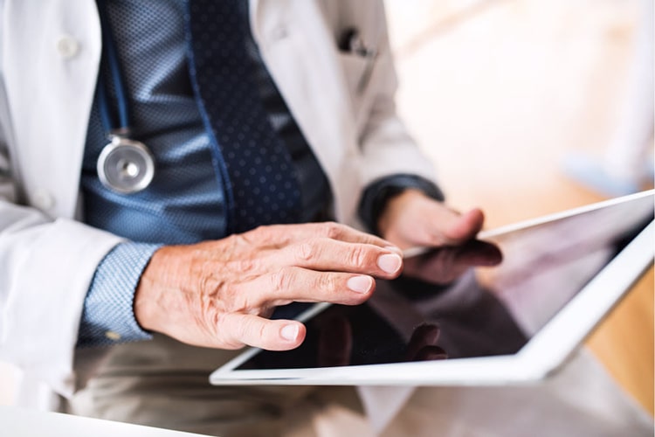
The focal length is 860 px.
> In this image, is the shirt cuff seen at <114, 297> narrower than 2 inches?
no
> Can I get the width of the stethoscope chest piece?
around 1.8 inches
